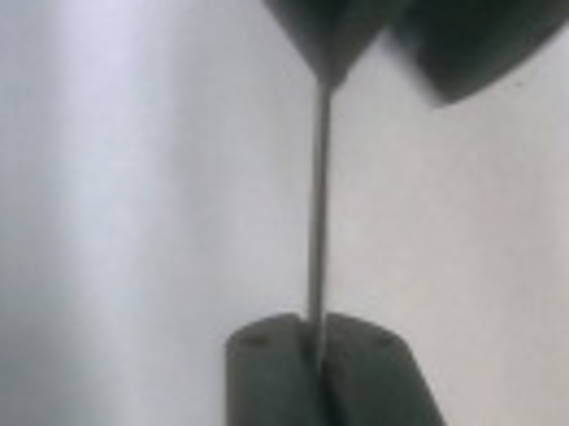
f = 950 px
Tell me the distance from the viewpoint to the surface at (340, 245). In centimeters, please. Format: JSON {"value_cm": 16.5}
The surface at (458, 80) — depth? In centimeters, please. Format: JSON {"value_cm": 10.4}
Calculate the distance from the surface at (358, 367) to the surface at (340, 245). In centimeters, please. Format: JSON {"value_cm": 7.3}
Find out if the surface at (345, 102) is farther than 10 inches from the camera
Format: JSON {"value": false}
